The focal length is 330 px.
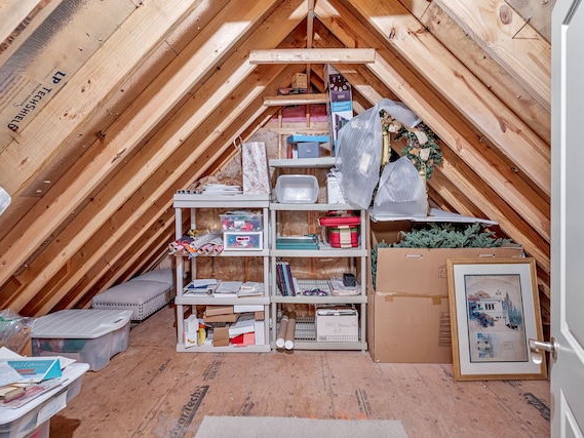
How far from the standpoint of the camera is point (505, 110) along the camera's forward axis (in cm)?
163

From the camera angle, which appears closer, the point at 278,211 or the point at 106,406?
the point at 106,406

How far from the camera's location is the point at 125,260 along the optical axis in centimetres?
323

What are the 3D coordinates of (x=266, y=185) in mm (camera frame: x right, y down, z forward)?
(-207, -274, 2677)

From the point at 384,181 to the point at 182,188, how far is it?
1753 mm

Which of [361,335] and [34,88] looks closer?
[34,88]

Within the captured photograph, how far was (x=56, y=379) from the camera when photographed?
1.38m

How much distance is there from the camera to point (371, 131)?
227 cm

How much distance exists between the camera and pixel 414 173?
2.27 metres

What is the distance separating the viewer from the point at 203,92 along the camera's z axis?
6.82 feet

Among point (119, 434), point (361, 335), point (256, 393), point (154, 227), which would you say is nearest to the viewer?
point (119, 434)

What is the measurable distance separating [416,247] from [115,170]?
6.98ft

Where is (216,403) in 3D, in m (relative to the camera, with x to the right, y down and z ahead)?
(-0.46, 1.13, 2.03)

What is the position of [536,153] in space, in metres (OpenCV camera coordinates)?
(1.19, -0.32, 1.63)

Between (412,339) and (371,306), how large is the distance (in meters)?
0.37

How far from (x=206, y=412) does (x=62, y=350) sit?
1.24m

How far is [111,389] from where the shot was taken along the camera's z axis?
2.19 meters

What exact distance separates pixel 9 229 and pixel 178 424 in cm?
139

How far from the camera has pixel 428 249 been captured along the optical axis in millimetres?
2432

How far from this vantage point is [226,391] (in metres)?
2.15

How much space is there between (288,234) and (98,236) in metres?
1.61

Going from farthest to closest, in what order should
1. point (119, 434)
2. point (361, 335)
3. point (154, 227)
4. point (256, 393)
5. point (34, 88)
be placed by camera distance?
point (154, 227) → point (361, 335) → point (256, 393) → point (119, 434) → point (34, 88)

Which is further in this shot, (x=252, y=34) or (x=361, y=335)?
(x=361, y=335)
